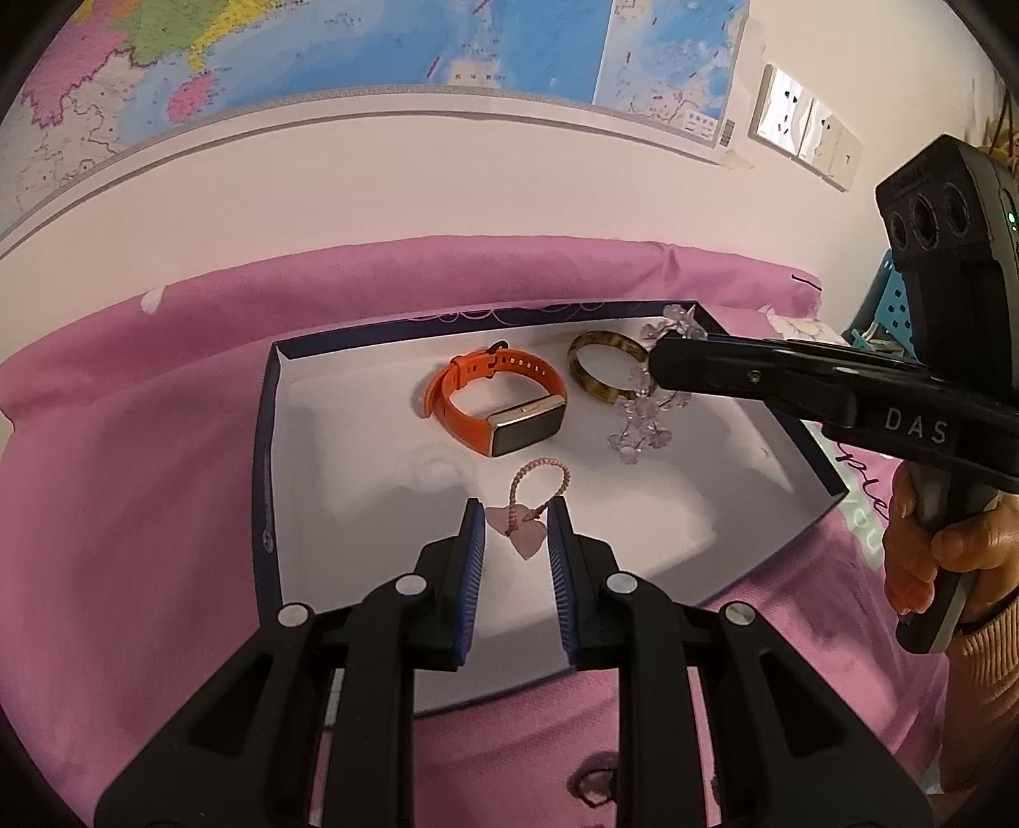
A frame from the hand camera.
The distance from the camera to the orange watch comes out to 7 inches.
